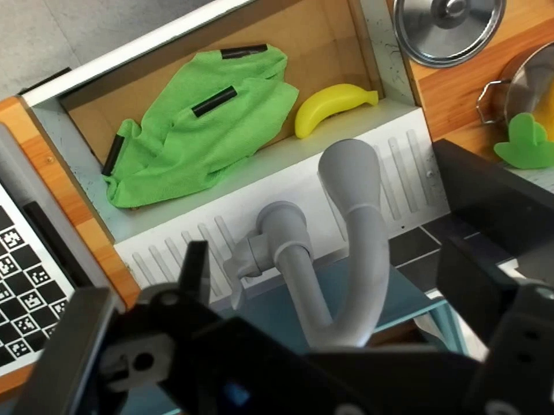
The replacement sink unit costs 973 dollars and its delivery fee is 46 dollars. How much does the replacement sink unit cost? The replacement sink unit costs 973 dollars.
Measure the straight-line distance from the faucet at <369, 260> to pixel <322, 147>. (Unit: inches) 8.1
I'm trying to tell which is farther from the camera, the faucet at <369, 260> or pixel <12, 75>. pixel <12, 75>
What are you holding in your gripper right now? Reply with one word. Nothing
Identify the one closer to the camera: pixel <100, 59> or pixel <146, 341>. pixel <146, 341>
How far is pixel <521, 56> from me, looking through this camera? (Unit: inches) 15.0
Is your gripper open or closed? My gripper is open.
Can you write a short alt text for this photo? A toy kitchen sink with a grey faucet, a green cloth and a yellow banana, seen from above.
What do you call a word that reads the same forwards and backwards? A palindrome
